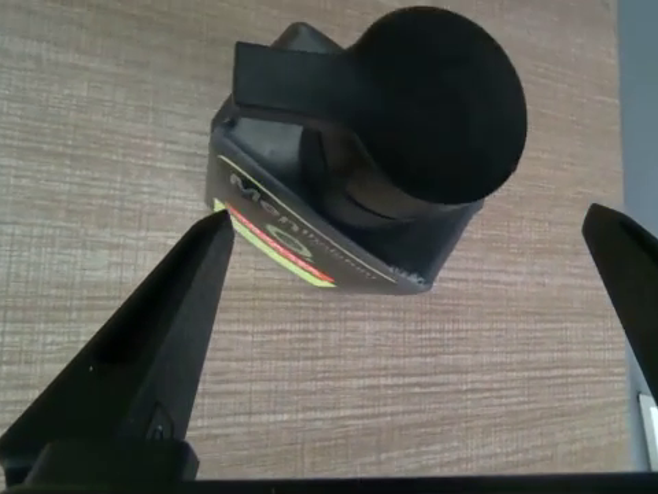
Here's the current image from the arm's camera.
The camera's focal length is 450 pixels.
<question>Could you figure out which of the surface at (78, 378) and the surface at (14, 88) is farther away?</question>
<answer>surface at (14, 88)</answer>
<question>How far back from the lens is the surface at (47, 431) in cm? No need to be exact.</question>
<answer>7</answer>
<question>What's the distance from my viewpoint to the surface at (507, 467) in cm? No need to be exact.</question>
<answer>20</answer>
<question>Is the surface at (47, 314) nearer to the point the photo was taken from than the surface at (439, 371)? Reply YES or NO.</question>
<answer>YES</answer>
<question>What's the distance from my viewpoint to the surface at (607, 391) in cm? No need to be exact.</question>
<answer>22</answer>
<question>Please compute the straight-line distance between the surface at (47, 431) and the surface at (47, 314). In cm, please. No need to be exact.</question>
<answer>11</answer>
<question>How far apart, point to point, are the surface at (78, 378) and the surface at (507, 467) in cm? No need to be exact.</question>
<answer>20</answer>
